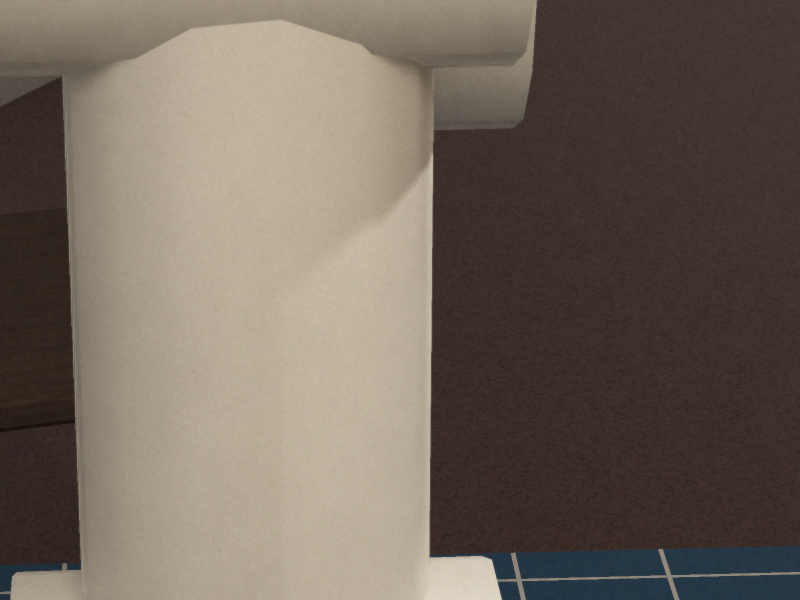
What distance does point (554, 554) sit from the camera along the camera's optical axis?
0.971m

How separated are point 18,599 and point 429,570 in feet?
0.306

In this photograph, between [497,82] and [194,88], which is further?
[497,82]

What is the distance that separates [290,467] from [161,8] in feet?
0.337

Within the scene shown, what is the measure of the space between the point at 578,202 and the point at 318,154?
3.461 metres

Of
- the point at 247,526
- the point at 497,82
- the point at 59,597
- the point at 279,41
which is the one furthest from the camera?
the point at 497,82

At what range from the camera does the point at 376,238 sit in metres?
0.589

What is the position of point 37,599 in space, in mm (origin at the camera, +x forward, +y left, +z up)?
(642, 81, -67)

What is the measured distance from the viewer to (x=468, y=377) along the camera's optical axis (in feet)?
11.348

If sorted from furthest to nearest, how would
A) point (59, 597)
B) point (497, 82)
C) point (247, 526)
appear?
point (497, 82)
point (59, 597)
point (247, 526)

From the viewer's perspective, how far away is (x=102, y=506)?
617 mm

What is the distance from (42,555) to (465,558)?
2391 millimetres

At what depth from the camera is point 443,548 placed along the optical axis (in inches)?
119.79

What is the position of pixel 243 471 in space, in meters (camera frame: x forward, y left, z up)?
(0.596, 0.033, -0.036)

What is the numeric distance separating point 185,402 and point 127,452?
2.0 centimetres

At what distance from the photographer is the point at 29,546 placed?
3.040m

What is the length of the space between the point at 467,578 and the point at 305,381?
0.085 metres

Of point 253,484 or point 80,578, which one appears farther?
point 80,578

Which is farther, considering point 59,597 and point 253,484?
point 59,597

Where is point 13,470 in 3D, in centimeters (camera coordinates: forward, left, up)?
(321.1, 43.3, -19.1)

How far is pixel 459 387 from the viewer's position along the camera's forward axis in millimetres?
3431

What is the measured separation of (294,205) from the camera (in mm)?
576

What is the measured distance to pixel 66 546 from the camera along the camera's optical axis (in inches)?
119.72
